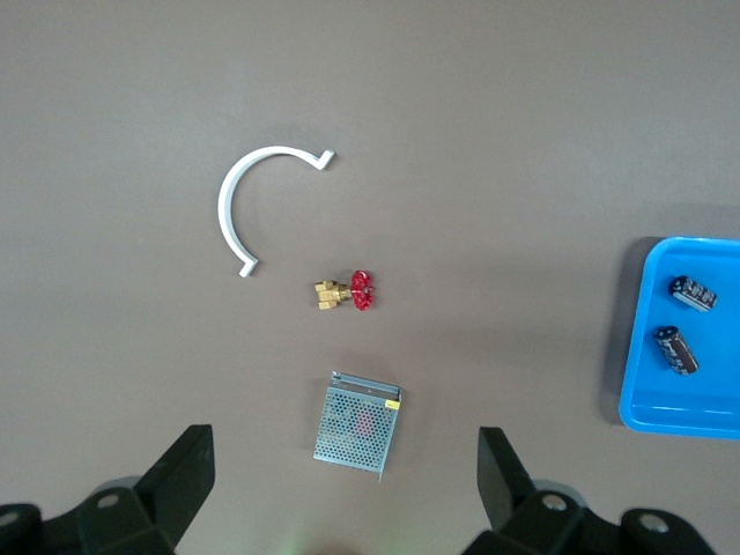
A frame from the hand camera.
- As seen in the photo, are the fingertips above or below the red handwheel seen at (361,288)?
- Below.
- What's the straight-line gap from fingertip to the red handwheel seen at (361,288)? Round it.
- 41 cm.
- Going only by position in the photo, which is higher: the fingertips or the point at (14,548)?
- The fingertips.
